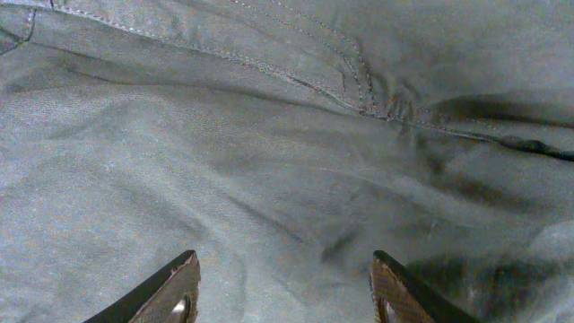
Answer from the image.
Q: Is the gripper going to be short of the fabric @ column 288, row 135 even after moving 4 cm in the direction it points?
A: Yes
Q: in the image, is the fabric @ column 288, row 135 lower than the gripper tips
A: No
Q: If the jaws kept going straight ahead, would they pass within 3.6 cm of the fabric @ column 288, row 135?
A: Yes
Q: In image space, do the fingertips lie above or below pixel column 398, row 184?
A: Below
